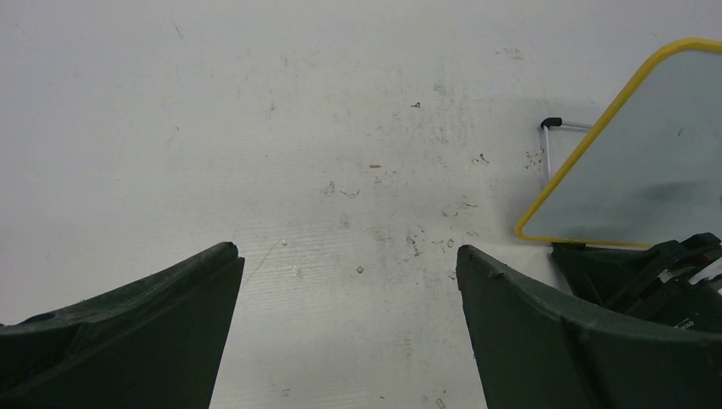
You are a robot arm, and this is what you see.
The whiteboard at (633, 192) within 720 millimeters of the fingers' ends? Write 1 for yes and 0 for no. Answer: 1
